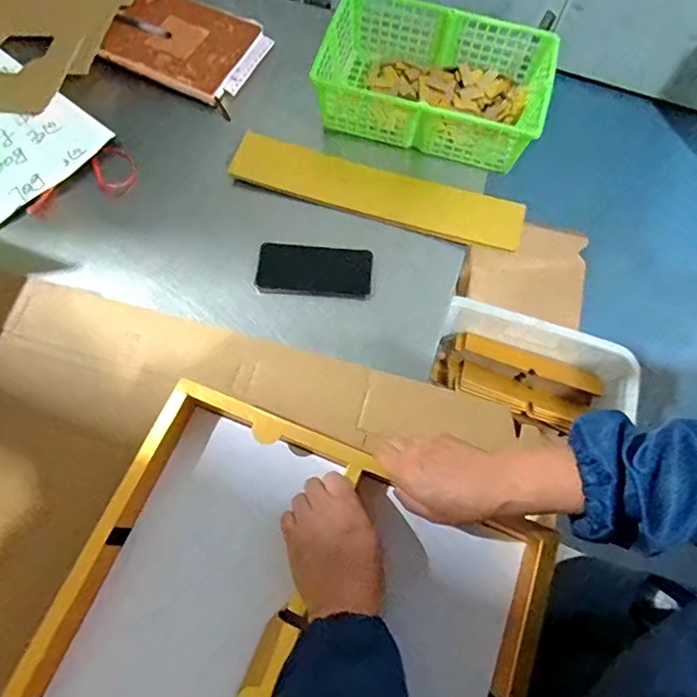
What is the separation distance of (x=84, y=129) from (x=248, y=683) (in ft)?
2.54

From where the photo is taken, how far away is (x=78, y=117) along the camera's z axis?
0.77 m

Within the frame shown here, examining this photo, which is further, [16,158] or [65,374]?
[16,158]

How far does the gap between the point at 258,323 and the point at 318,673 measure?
43.0 cm

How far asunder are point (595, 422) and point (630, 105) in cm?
165.0

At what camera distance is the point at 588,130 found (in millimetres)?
1631

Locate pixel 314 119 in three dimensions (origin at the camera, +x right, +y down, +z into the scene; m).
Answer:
(-0.055, -0.368, 0.799)

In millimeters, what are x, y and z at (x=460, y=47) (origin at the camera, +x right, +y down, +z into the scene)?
(178, -476, 786)

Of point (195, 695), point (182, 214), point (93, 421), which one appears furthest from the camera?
point (182, 214)

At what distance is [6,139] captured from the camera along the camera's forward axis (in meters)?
0.77

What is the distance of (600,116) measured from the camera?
1612mm

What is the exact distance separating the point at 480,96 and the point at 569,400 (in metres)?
0.80

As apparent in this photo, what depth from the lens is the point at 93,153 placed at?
75.4 cm

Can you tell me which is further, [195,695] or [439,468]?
[195,695]

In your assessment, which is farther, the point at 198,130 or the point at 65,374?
the point at 198,130

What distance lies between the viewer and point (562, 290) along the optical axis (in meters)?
1.49

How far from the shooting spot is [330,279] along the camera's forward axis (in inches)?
26.69

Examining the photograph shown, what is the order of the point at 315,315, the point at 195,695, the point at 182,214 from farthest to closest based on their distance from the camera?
the point at 182,214 > the point at 315,315 > the point at 195,695

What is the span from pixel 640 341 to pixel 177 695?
5.228 ft

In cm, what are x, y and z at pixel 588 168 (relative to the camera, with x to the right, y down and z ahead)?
(80.1, -60.3, 166.3)

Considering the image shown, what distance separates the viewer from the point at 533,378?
1.27m

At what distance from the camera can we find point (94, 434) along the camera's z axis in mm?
555

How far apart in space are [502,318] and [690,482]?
3.001ft
